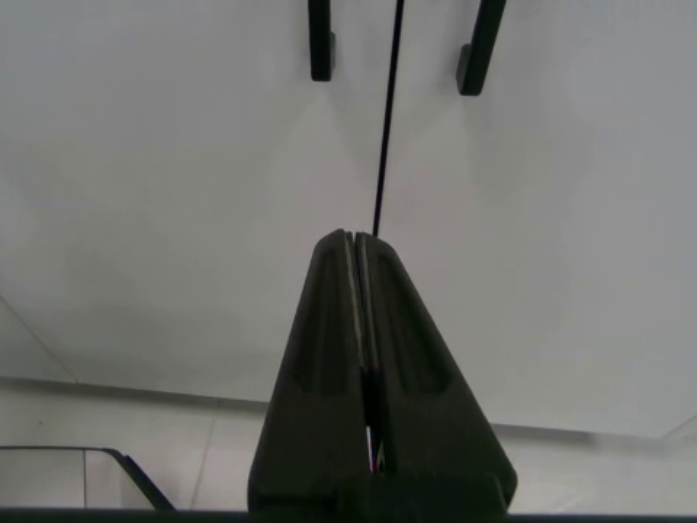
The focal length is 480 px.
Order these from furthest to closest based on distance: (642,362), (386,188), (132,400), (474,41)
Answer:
1. (132,400)
2. (642,362)
3. (386,188)
4. (474,41)

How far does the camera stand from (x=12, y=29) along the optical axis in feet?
0.830

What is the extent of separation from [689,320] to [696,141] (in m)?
0.229

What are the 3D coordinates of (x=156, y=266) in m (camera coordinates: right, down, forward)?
(-0.178, 0.005, 0.428)

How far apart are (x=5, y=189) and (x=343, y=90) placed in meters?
0.280

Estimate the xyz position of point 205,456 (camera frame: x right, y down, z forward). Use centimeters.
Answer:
(-21.3, 29.1, 69.2)

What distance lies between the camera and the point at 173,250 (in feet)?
1.338

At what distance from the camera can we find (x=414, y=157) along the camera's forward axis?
32.1 centimetres

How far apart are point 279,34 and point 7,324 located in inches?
19.87

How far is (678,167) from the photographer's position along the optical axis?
321mm

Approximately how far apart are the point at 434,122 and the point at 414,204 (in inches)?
2.84

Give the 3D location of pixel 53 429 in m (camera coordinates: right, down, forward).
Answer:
(-0.458, 0.261, 0.705)

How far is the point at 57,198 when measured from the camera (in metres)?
0.360

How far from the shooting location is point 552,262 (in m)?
0.403

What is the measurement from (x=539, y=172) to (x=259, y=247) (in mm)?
223

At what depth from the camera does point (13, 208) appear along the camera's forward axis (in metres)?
0.372

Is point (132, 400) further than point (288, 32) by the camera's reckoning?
Yes

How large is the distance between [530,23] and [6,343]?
0.666 meters

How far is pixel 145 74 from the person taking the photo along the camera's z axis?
10.80 inches

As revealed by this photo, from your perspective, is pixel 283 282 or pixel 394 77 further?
pixel 283 282

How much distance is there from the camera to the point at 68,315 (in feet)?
1.671

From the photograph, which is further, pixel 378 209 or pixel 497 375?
pixel 497 375

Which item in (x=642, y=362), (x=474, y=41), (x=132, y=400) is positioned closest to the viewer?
(x=474, y=41)
